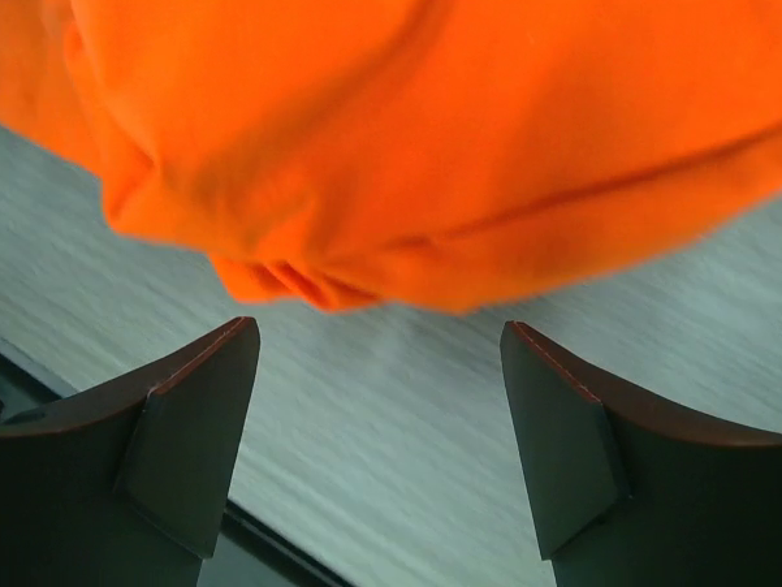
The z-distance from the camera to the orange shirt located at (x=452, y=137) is 0.16 m.
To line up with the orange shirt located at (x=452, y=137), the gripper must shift right.
